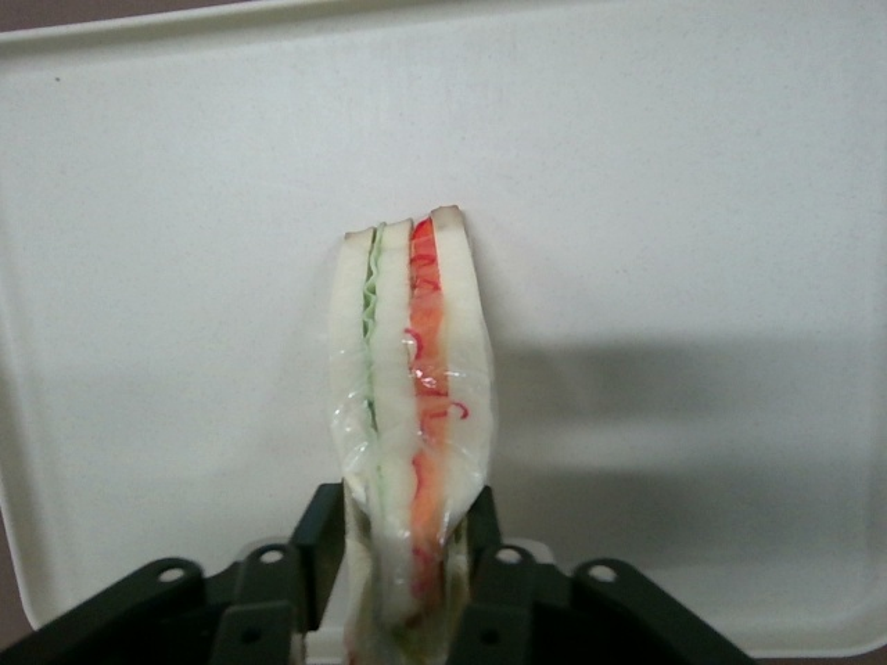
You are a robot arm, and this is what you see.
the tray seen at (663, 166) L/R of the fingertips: Right.
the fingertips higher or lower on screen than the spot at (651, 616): Higher.
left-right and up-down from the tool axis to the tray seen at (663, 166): 92 mm right, 109 mm up.
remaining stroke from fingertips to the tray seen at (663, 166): 53 mm.
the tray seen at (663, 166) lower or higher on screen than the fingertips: Higher.
